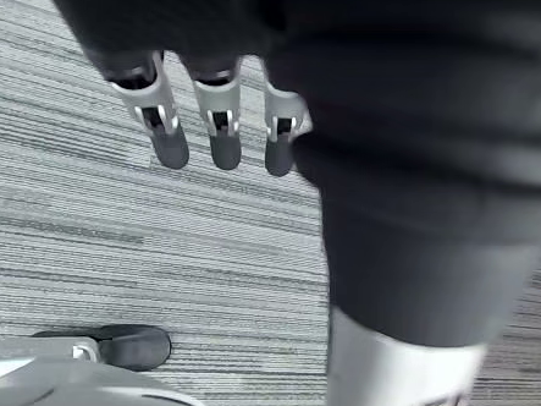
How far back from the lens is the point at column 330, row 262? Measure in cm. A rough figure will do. 7
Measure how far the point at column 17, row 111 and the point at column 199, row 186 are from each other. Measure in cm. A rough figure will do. 29
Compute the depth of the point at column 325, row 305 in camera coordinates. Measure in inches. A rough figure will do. 27
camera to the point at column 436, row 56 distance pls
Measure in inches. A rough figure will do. 2
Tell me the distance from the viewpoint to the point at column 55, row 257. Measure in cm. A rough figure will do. 55
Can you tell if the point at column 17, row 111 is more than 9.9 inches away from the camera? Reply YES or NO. YES.
